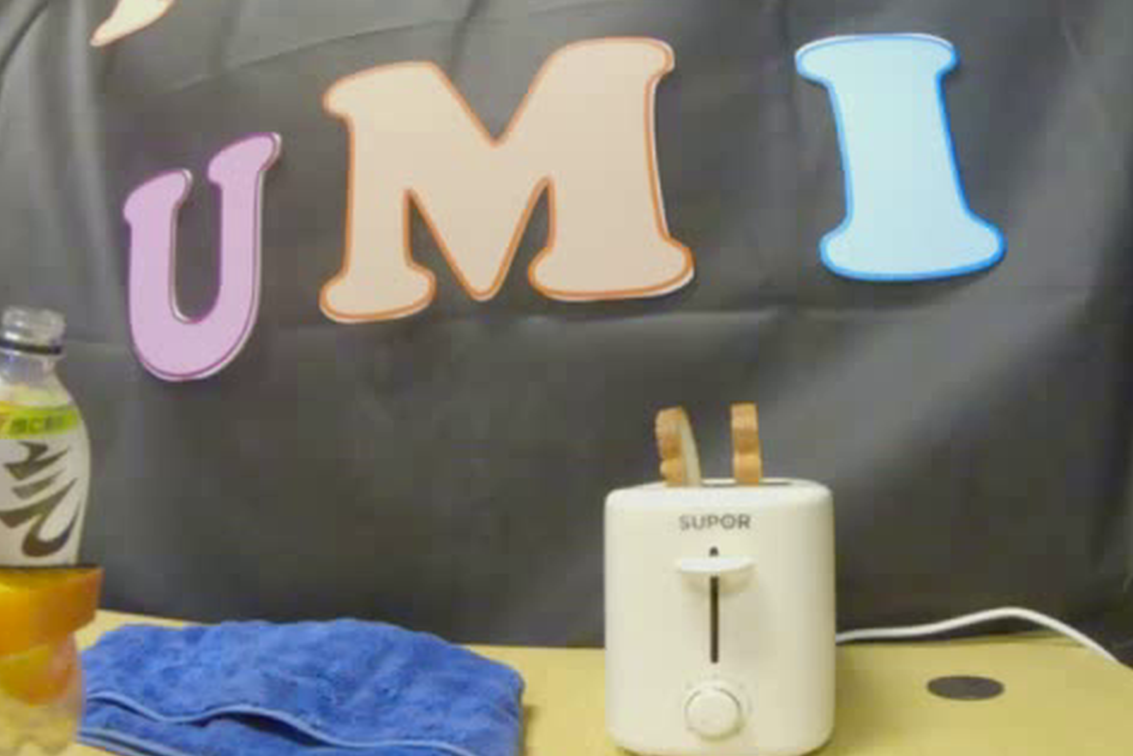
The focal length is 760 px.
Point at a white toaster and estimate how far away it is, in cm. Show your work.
Position in the image: (711, 546)
Edges: (606, 620), (834, 620)
Span in the image = 834 - 606 = 228 px
Real span ≈ 12.8 cm
Depth = focal length · real span / span in the image = 760 · 12.8 / 228 = 42.7 cm
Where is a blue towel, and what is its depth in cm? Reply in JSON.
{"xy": [318, 706], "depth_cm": 39.1}
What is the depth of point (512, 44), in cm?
68.1
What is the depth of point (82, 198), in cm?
78.9
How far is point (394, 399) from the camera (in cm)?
73.6
